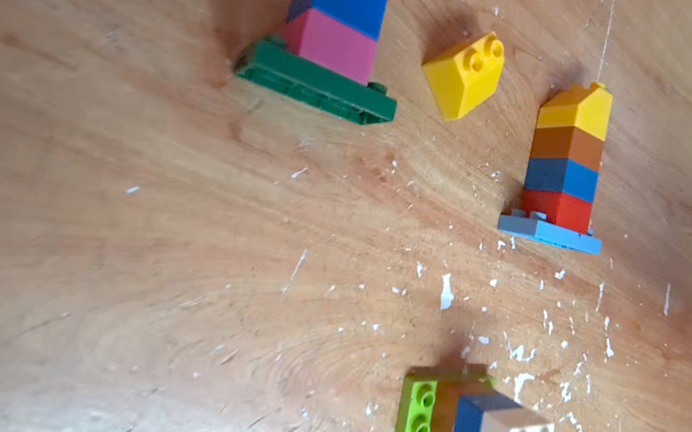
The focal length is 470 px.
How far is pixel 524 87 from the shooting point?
0.28m

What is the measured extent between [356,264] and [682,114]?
1.087ft

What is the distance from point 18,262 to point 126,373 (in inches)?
2.12

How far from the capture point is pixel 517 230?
0.876ft

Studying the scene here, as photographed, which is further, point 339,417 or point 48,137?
point 339,417

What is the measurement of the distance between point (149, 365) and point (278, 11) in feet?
0.49

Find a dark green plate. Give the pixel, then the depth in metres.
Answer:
(312,87), 0.190 metres

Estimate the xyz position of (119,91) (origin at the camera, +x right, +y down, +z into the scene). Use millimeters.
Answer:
(-83, -44, 191)

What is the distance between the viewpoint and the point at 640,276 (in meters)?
0.36

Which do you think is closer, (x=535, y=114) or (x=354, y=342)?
(x=354, y=342)

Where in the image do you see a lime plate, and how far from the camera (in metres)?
(418, 412), 0.254 metres

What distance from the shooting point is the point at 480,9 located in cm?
26.1

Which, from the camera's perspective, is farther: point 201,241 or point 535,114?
point 535,114

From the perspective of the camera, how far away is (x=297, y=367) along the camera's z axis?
232 mm

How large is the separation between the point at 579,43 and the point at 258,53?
235 mm

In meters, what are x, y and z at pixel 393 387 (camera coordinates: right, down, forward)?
(0.028, 0.088, 0.257)

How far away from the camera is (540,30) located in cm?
28.4

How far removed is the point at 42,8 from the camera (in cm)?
17.9

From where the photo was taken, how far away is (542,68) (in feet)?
0.94
